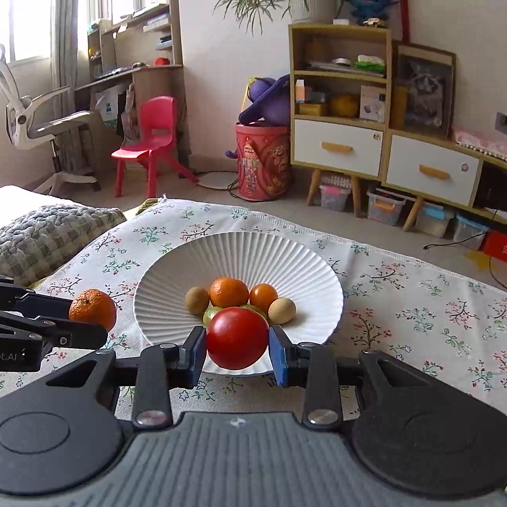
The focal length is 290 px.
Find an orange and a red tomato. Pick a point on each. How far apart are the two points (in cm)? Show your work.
Orange: pixel (227, 291), depth ≈ 28.5 cm
Red tomato: pixel (238, 338), depth ≈ 13.5 cm
Offset in the image plane ≈ 1.3 cm
Depth offset = 28.5 - 13.5 = 15.0 cm
Straight-line distance = √(offset in the image plane² + depth offset²) = √(1.3² + 15.0²) = 15.1 cm
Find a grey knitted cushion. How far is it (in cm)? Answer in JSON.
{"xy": [25, 250], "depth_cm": 37.7}
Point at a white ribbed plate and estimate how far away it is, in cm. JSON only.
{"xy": [253, 257], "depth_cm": 35.1}
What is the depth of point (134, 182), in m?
1.600
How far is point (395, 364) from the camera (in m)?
0.076
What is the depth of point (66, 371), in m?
0.070
